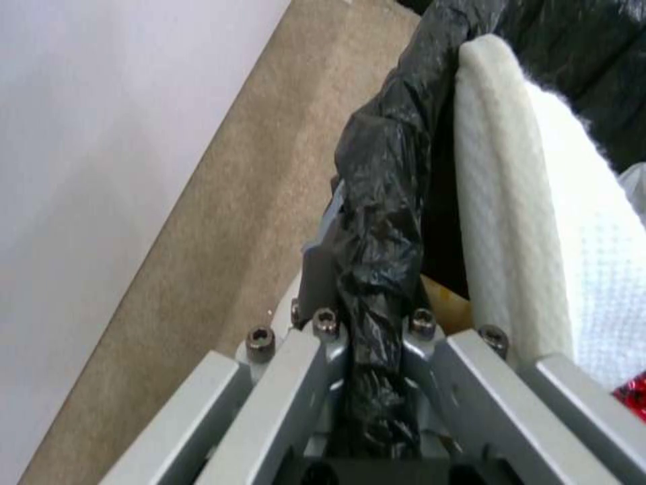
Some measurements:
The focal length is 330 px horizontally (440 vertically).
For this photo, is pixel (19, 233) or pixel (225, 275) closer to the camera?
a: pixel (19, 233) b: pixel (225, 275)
a
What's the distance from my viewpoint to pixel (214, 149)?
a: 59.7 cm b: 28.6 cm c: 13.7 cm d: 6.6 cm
a
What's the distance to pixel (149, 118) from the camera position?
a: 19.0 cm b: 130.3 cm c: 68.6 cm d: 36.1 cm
d
